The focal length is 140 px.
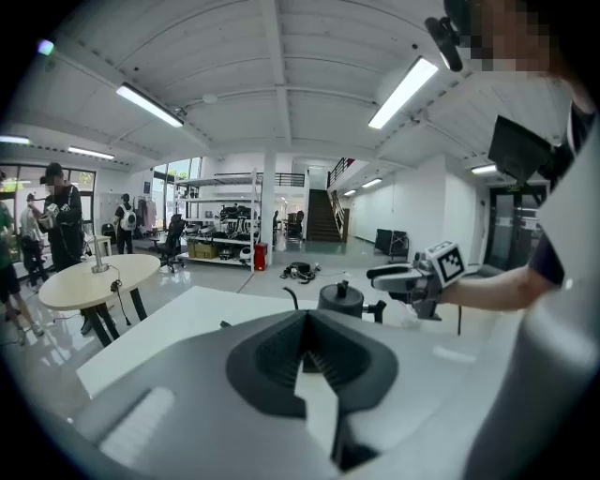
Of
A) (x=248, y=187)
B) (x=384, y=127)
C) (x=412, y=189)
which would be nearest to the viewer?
(x=384, y=127)

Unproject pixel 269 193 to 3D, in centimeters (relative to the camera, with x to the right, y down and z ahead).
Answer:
(-72.1, -100.7, 290.4)

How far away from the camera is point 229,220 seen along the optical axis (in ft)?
8.10

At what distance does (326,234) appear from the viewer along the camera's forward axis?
4.66 m

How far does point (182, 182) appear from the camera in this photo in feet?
7.78

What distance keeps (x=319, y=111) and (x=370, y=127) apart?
1.01m

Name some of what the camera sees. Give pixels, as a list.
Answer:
- white ribbed ceiling (280, 56)

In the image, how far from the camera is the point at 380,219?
182.33 inches

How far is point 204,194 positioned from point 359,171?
7.60 meters

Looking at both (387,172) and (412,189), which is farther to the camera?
(387,172)

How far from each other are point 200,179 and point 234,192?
4.89 m

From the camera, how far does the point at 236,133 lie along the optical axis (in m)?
2.41

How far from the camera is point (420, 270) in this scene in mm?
235

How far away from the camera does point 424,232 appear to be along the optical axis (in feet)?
9.20

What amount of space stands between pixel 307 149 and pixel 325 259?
2.52 meters

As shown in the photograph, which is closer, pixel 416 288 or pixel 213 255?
pixel 416 288

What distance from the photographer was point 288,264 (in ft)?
10.39

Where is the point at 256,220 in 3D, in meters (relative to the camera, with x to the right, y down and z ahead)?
(-0.968, -0.408, 2.829)
